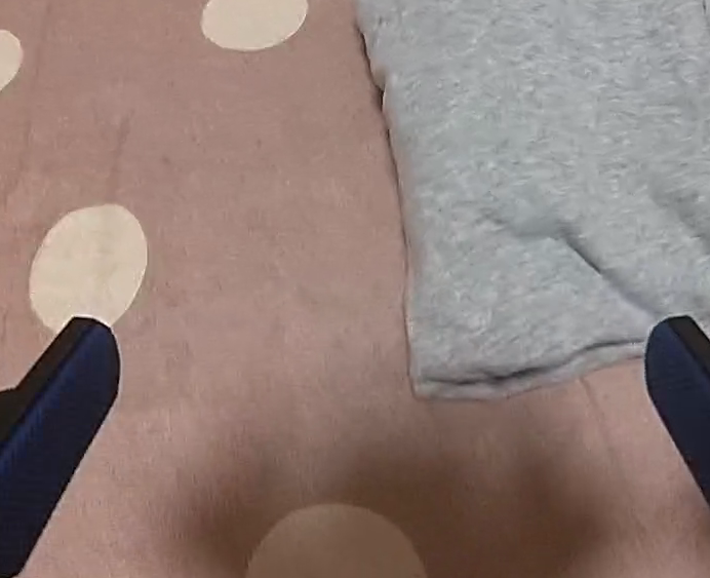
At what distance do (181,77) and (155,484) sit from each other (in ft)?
0.714

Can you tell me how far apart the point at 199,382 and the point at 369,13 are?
19.3cm

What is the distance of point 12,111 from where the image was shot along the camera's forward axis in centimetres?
33.3

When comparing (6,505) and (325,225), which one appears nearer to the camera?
(6,505)

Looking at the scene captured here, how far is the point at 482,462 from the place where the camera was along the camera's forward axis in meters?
0.240

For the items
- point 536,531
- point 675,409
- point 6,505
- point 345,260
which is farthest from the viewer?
point 345,260

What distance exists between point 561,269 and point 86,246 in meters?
0.219

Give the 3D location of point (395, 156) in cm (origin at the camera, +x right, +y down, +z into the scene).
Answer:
(1.8, -5.9, 27.7)

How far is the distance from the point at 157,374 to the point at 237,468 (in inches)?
2.08

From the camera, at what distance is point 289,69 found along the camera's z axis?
0.327 m

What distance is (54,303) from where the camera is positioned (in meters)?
0.278

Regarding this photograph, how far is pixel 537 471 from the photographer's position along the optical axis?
0.236 metres

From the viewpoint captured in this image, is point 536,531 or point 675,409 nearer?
point 675,409

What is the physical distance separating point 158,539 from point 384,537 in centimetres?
8.8

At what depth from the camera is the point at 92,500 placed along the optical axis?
23.8 centimetres

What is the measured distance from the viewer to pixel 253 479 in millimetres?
241

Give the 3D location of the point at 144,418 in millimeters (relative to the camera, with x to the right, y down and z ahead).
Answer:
(-88, 57, 252)

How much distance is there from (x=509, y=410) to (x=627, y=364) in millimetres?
54

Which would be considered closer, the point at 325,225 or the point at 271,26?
the point at 325,225

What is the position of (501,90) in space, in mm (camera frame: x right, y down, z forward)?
(64, -85, 257)

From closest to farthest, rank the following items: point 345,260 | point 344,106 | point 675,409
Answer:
point 675,409
point 345,260
point 344,106

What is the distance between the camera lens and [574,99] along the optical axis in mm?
256

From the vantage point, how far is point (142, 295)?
0.900ft
